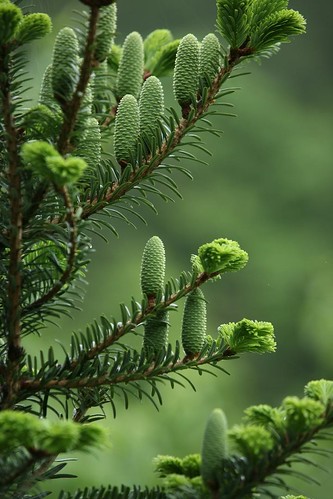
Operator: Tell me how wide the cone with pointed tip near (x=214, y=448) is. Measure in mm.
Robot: 21 mm
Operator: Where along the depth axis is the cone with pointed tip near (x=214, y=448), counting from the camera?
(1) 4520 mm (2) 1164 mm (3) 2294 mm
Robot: (2)
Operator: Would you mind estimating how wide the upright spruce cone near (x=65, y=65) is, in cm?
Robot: 2.4 cm
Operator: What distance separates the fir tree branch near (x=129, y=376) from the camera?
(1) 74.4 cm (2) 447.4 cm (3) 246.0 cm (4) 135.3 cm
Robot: (4)
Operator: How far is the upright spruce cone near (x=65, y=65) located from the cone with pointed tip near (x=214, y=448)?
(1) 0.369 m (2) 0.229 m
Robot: (1)
